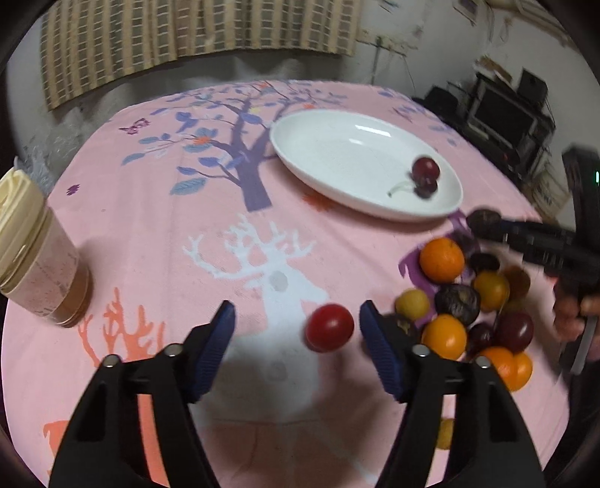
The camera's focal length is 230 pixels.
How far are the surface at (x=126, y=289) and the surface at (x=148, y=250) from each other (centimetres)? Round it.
roughly 4 cm

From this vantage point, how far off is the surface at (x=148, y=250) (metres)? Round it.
roughly 0.17 m

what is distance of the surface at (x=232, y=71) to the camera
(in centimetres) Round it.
roughly 78 cm

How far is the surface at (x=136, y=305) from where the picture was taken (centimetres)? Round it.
roughly 14 cm

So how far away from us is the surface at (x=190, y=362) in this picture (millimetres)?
roughly 68 mm

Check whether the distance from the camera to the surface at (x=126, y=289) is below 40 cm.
yep

